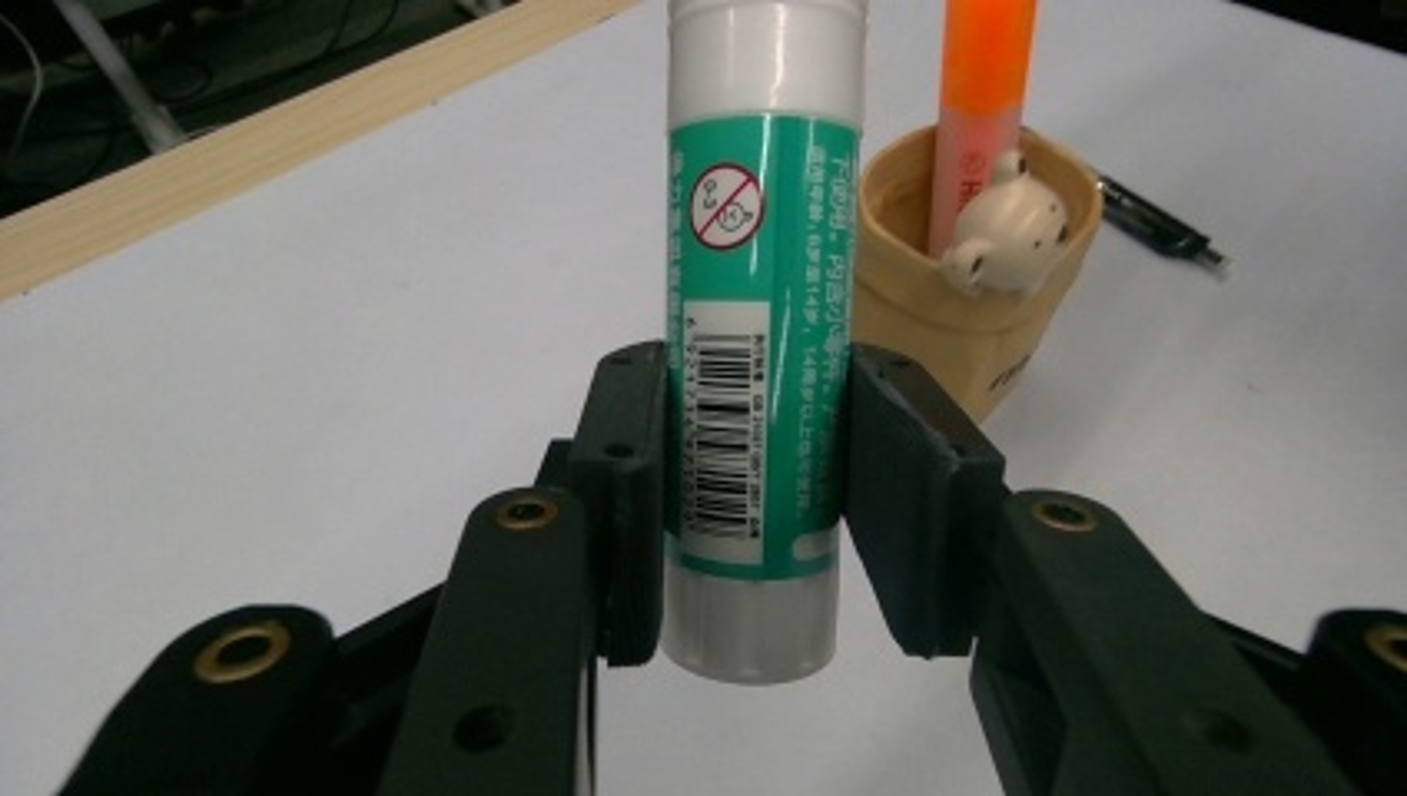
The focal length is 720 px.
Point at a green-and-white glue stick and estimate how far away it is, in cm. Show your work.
Location: (761, 313)
Endpoints: (666, 341), (849, 343)
Apparent span = √((849 - 666)² + (343 - 341)²) = 183 px
True span ≈ 2.3 cm
Depth = focal length · true span / apparent span = 720 · 2.3 / 183 = 9.0 cm
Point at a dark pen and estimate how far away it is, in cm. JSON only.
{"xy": [1163, 227], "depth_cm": 29.9}
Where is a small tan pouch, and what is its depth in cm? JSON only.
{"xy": [983, 326], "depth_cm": 20.0}
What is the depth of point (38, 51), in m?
1.34
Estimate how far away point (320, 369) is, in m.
0.28
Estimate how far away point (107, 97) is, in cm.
149.9
